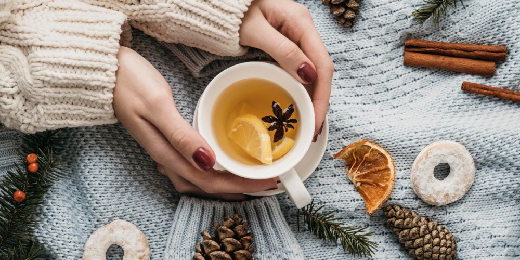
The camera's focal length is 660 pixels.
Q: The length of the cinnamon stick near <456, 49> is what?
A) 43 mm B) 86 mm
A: B
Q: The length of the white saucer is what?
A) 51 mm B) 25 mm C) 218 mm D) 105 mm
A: D
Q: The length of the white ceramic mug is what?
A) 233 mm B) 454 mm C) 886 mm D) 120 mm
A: D
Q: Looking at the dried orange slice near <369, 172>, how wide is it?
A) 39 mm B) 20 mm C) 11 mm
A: A
